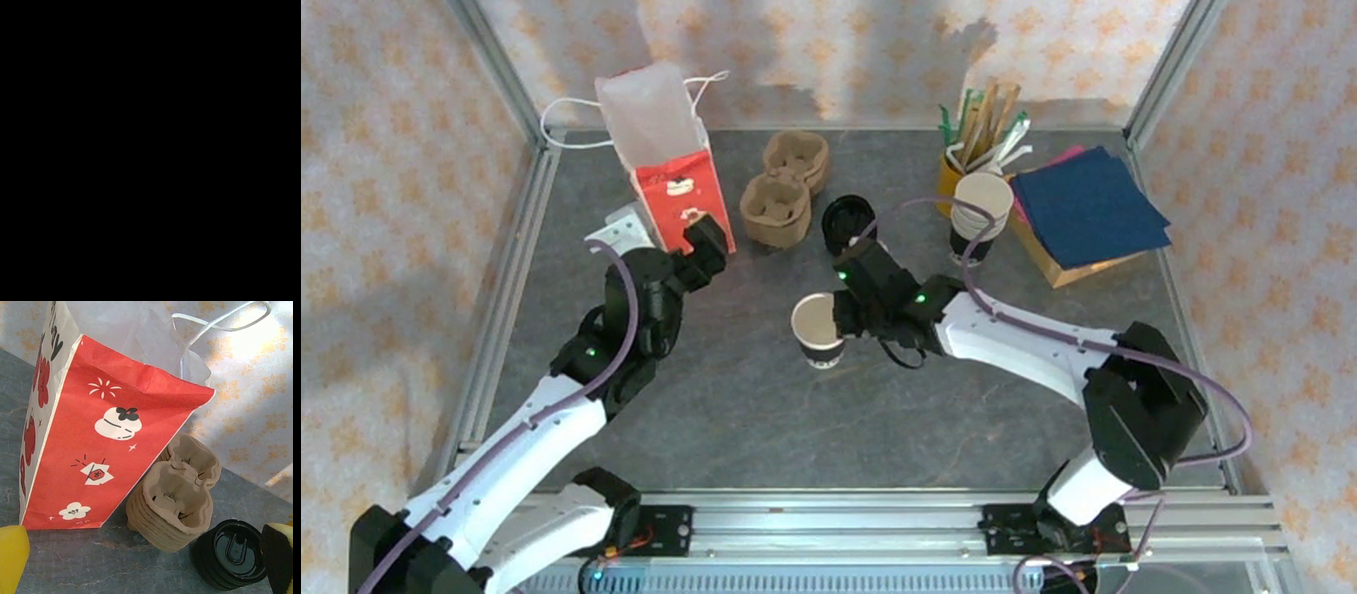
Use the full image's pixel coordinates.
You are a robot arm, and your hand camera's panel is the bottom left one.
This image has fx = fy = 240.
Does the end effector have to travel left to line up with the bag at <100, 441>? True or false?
true
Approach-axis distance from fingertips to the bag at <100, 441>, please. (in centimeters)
12.6cm
